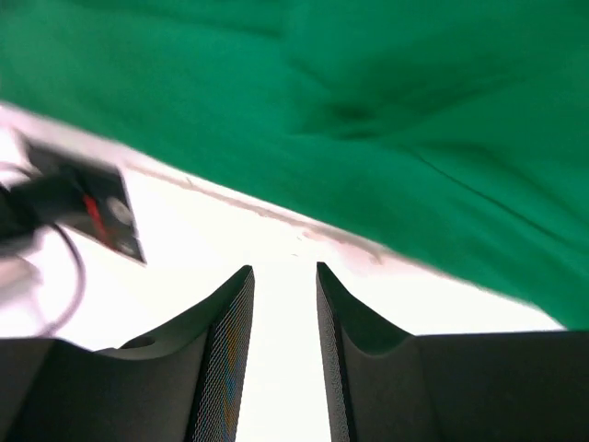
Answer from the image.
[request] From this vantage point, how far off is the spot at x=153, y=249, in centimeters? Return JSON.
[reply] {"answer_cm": 38.2}
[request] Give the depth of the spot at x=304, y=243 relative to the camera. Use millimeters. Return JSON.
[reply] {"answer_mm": 268}
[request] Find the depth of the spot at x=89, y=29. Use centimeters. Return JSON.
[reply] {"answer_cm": 28.5}
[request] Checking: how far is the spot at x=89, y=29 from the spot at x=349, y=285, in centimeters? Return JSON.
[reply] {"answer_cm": 28.6}
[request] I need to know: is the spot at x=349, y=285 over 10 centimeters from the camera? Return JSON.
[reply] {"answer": true}
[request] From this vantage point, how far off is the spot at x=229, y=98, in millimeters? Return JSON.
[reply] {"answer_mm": 245}
